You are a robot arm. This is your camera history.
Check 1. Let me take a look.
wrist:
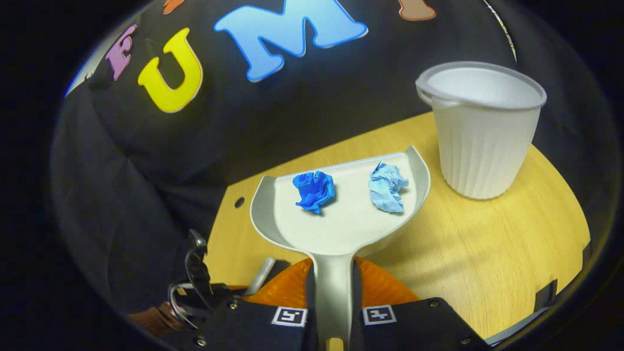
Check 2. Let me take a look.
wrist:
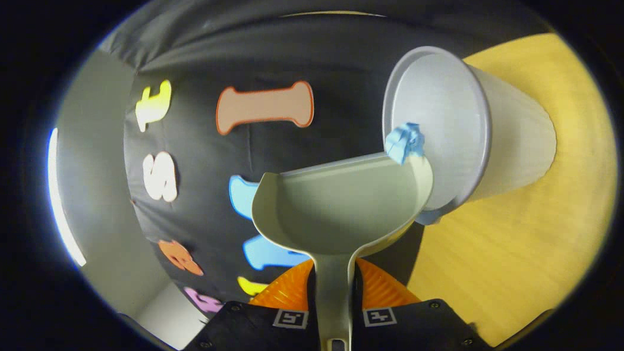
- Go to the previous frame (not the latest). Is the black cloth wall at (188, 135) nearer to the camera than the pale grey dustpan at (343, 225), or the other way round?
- the pale grey dustpan
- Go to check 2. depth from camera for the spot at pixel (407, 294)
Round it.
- 8cm
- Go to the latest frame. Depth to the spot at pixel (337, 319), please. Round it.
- 8cm
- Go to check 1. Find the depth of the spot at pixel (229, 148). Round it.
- 61cm
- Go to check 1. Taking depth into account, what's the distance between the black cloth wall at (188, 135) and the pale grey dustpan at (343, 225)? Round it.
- 62cm
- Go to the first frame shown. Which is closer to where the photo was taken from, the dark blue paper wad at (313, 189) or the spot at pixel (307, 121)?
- the dark blue paper wad at (313, 189)
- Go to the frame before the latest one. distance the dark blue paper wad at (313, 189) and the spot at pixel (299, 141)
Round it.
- 44cm
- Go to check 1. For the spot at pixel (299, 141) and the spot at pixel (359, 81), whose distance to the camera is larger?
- the spot at pixel (299, 141)
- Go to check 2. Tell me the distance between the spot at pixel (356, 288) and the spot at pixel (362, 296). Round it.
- 1cm
